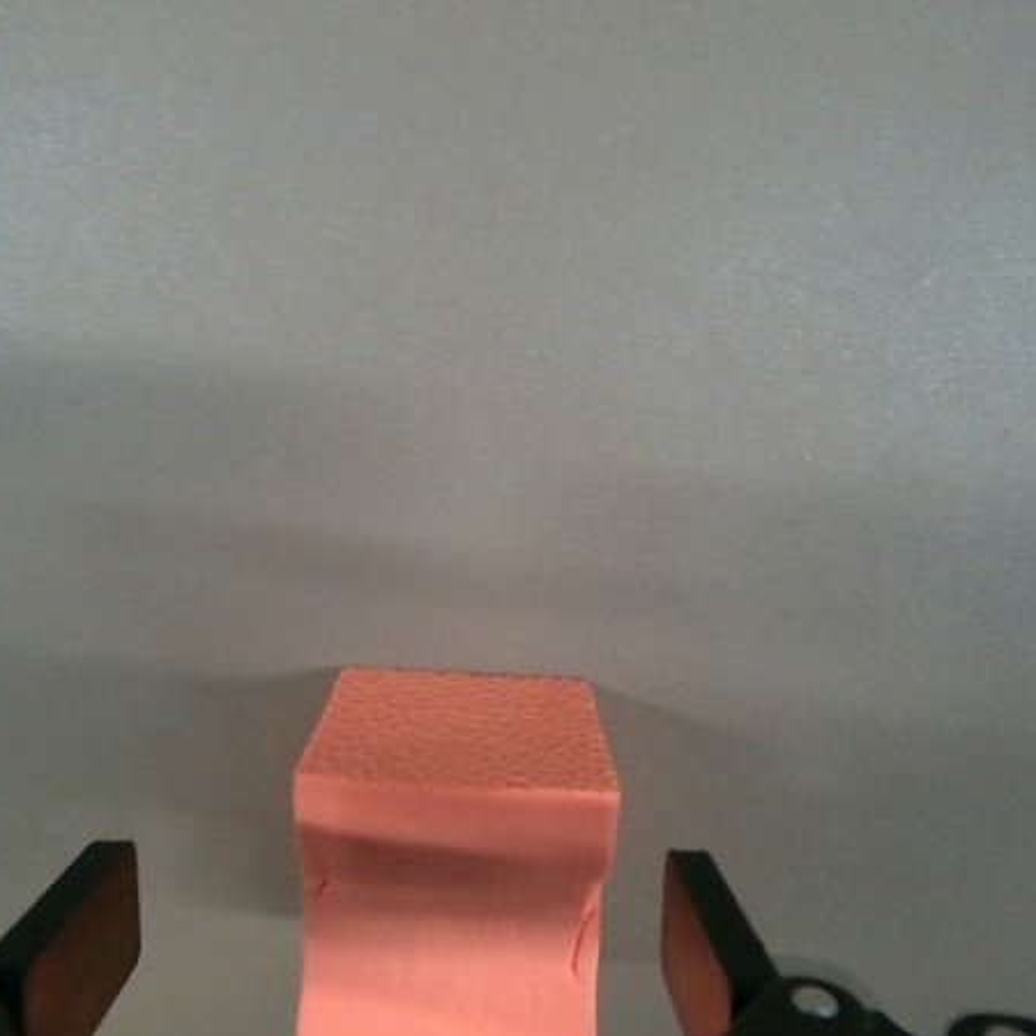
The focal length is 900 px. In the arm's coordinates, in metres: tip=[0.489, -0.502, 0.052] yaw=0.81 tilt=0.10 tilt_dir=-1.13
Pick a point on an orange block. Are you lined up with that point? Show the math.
Orange block: at (452, 885)
Going straight down, the gripper lands at: (402, 899)
Error right in the picture ~ 0.009 m
Error up in the picture ~ 0.003 m
Picture right, in the arm's axes = (cos(yaw), sin(yaw)) = (cos(0.81), sin(0.81)) = (0.689, 0.724)
Picture up, in the arm's axes = (-sin(yaw), cos(yaw)) = (-0.724, 0.689)
Move = error right * picture right + error up * picture up = 0.009 * (0.689, 0.724) + 0.003 * (-0.724, 0.689) = (0.004, 0.009) m
Target = tip + move = (0.489, -0.502) + (0.004, 0.009) = (0.493, -0.493) m
Distance to move = sqrt(0.004**2 + 0.009**2) = 0.010 m
Lined up (within 0.02 m)? 0.010 < 0.02, so yes
